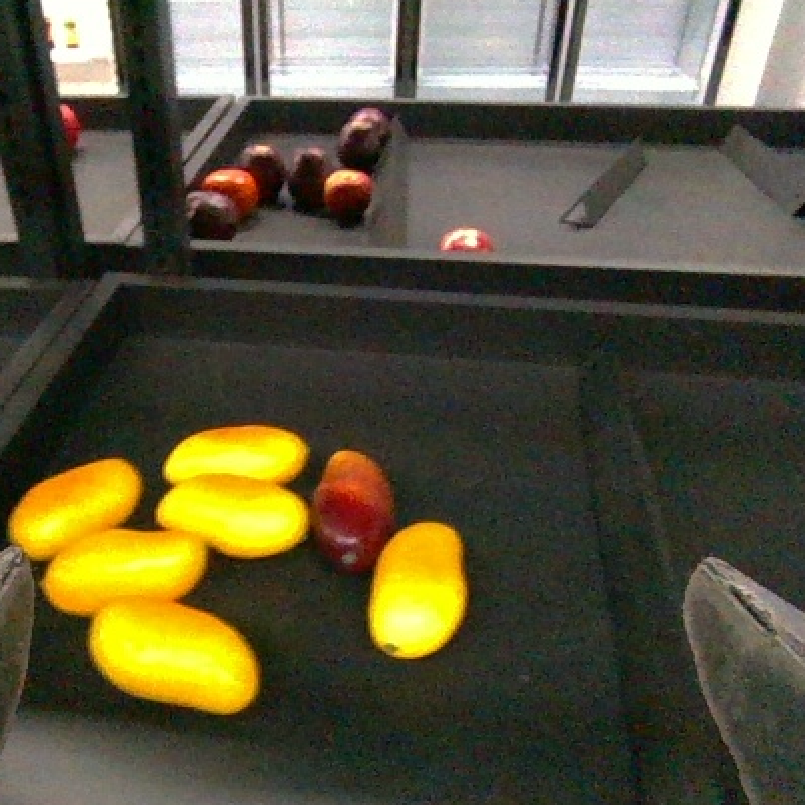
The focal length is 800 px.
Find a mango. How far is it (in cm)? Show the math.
Pixel: (177, 653)
Edges: (89, 635), (262, 672)
Span in pixels = √((262 − 89)² + (672 − 635)²) = 177 px
Real span ≈ 11.9 cm
Distance from the camera = focal length × real span ÷ span in pixels = 800 × 11.9 ÷ 177 = 53.8 cm
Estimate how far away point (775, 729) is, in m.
0.083
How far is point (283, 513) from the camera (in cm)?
63.3
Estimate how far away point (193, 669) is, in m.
0.513
